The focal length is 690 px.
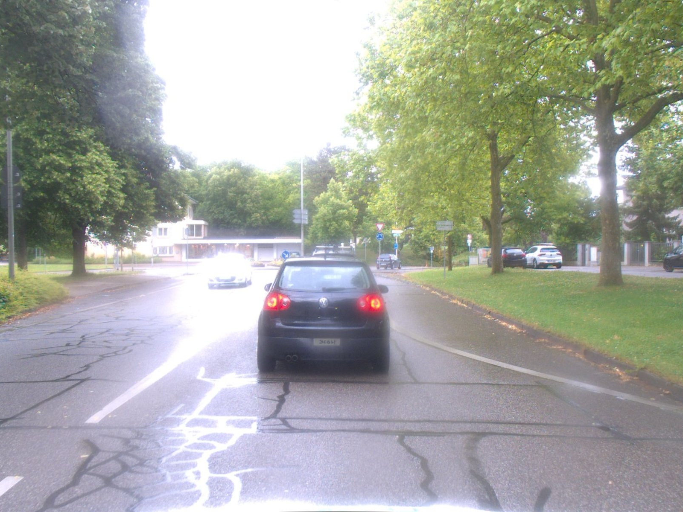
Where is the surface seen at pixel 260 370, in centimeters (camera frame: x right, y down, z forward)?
(-106, 143, 895)

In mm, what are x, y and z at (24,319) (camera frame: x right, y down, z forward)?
(-8274, 1591, 17913)

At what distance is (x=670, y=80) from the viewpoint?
27.6 ft

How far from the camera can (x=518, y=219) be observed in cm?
6387

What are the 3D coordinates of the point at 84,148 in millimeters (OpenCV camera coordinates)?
(-12801, -5108, 34112)

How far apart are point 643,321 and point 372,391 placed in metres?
7.88

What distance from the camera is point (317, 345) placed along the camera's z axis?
27.4ft

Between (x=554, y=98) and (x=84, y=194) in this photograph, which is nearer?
(x=554, y=98)

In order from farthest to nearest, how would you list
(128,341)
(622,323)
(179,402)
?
(622,323), (128,341), (179,402)

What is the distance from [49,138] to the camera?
32167 mm

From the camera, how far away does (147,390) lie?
776cm

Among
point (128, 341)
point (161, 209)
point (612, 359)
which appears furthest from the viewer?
point (161, 209)

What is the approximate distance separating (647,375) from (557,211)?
52277 millimetres

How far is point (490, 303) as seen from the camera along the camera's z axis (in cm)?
1984

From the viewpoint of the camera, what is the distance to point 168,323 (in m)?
15.6

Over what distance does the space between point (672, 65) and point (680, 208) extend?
42670 millimetres

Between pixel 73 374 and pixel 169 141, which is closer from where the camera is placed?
pixel 73 374

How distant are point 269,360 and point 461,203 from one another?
32370mm

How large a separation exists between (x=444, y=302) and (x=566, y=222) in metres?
40.0

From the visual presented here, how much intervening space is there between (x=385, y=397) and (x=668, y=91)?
16.5 ft

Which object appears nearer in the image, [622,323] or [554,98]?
[622,323]

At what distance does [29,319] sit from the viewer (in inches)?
699

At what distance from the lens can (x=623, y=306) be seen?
1618cm
